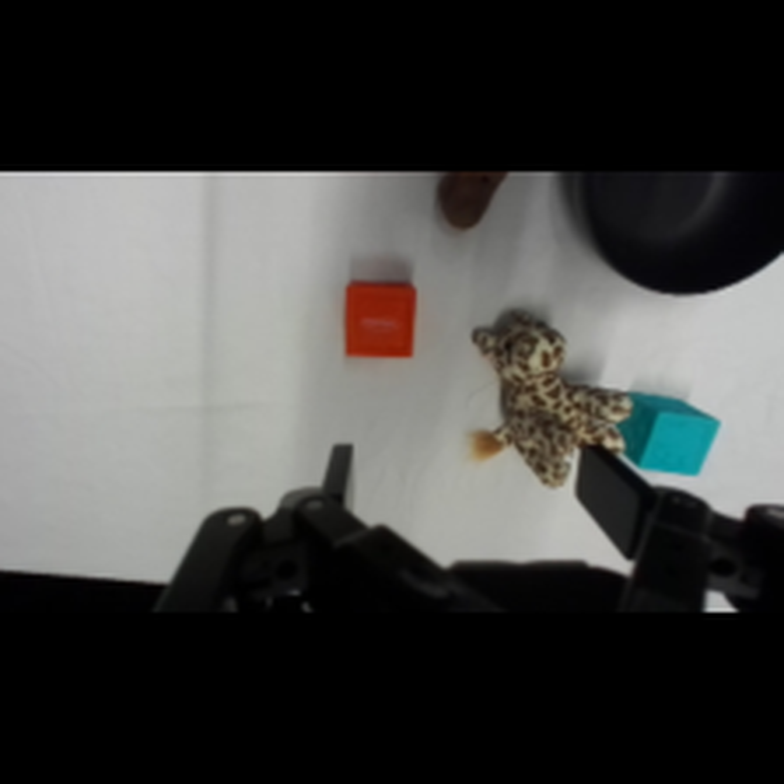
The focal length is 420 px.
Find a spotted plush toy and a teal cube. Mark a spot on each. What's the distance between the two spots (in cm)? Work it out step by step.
Spotted plush toy: pixel (547, 418), depth ≈ 35.0 cm
Teal cube: pixel (663, 435), depth ≈ 36.6 cm
Gap across the image ≈ 10.7 cm
Depth gap = 36.6 - 35.0 = 1.6 cm
Total distance = sqrt(gap across the image^2 + depth gap^2) = sqrt(10.7^2 + 1.6^2) = 10.8 cm
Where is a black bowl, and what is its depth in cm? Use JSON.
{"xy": [670, 232], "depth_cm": 36.2}
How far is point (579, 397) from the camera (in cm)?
36.1
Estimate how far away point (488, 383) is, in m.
0.406
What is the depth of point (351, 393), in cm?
40.9
